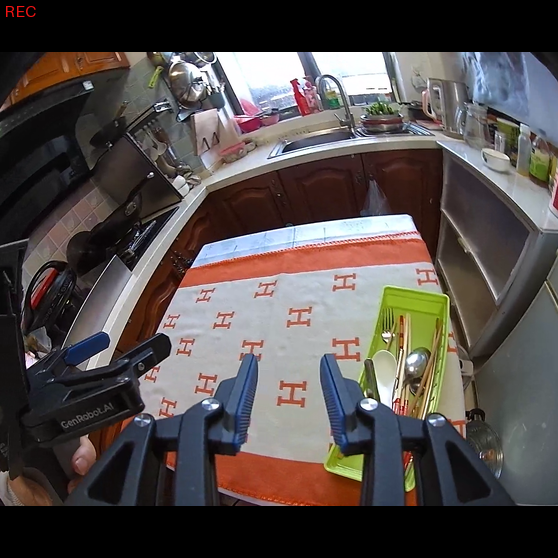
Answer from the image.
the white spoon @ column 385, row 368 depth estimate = 0.281 m
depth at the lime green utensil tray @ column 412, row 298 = 0.341 m
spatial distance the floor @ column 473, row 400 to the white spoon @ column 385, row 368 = 0.785 m
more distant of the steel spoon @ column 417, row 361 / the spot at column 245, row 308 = The spot at column 245, row 308
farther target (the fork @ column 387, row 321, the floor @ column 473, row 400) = The floor
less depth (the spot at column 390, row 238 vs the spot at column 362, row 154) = The spot at column 390, row 238
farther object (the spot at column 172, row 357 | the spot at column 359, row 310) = The spot at column 172, row 357
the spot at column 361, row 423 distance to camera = 0.069 m
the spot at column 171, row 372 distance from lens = 0.441 m
